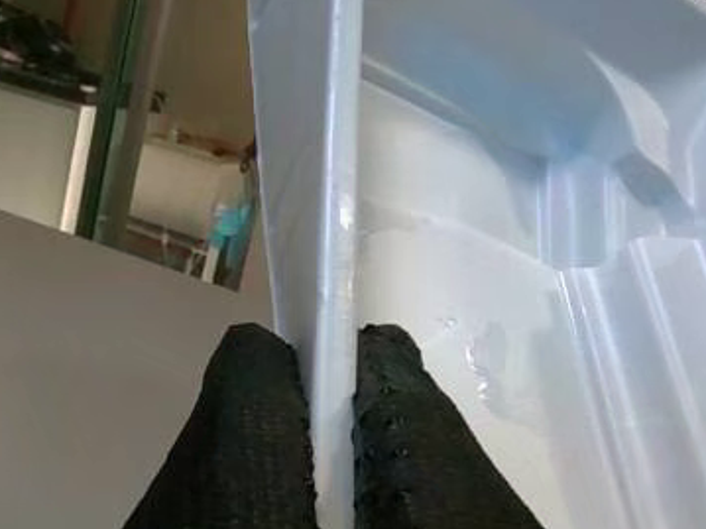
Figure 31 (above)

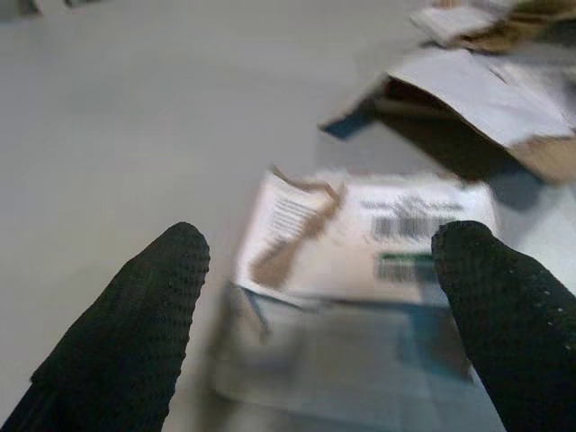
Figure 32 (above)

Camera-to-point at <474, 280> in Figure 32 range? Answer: 0.080 metres.
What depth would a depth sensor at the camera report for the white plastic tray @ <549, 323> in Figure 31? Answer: 0.179 metres.
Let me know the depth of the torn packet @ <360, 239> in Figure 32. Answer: 0.144 metres.
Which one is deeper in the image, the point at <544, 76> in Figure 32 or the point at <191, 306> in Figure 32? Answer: The point at <544, 76> in Figure 32.
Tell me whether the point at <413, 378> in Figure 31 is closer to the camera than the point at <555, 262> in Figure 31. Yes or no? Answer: Yes.
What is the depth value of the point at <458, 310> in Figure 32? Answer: 0.087 metres.
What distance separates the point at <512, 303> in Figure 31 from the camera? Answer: 0.174 metres.
